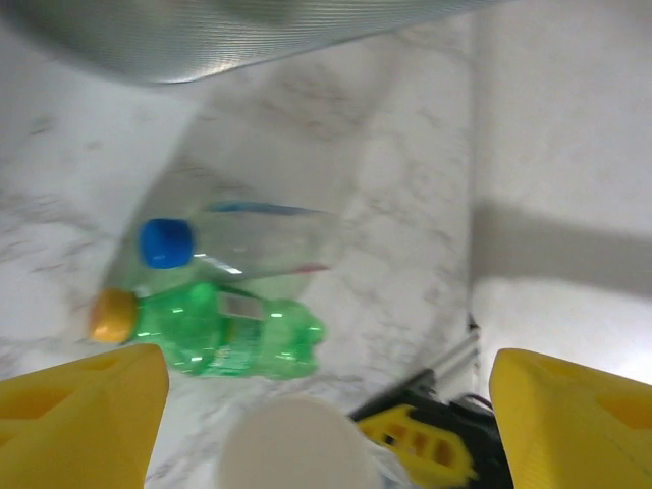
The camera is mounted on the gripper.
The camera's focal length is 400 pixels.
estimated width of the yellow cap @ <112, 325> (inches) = 1.0
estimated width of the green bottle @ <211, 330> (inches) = 2.2
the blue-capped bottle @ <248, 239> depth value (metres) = 0.328
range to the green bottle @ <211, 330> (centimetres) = 24.4
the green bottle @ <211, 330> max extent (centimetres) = 15.7
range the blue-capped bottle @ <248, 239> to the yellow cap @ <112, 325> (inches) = 5.2
